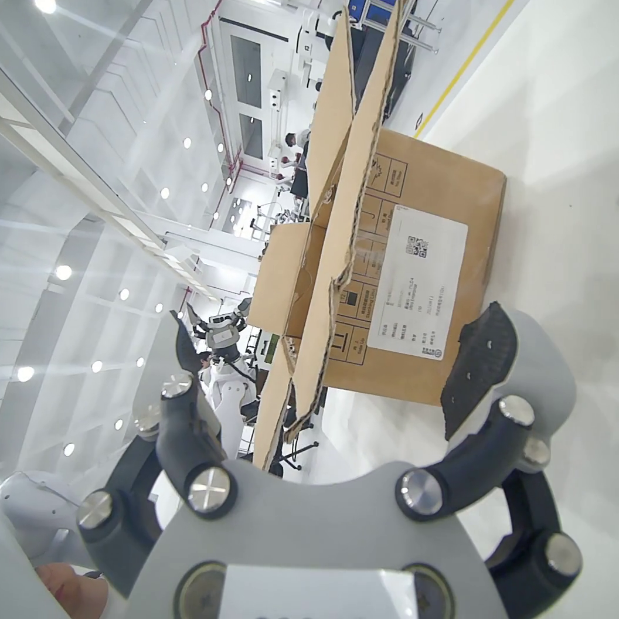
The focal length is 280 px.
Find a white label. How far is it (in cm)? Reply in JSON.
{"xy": [420, 274], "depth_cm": 25.1}
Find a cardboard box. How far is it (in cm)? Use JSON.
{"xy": [368, 293], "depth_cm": 24.4}
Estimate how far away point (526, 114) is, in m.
0.250
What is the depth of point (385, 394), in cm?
25.5
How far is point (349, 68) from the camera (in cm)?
24.2
